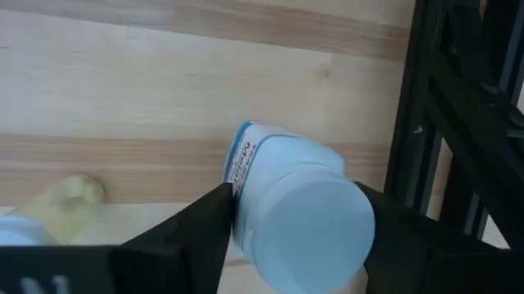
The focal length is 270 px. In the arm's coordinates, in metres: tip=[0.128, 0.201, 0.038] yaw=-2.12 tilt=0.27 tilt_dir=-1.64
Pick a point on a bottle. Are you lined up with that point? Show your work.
Bottle: at (304, 224)
Spot straight below the gripper: (290, 194)
Error right in the image ≈ -0.006 m, ignoring height (the point only appears right of the landing spot because of the viewpoint)
Error up in the image ≈ 0.004 m
Image right, in the arm's axes = (cos(yaw), sin(yaw)) = (cos(-2.12), sin(-2.12)) = (-0.522, -0.853)
Image up, in the arm's axes = (-sin(yaw), cos(yaw)) = (0.853, -0.522)
Move = error right · image right + error up · image up = -0.006 · (-0.522, -0.853) + 0.004 · (0.853, -0.522) = (0.007, 0.003) m
Goal = tip + move = (0.128, 0.201) + (0.007, 0.003) = (0.135, 0.204) m
Length of the move = √(0.007² + 0.003²) = 0.008 m
Lined up (within 0.02 m)? 0.008 < 0.02, so yes
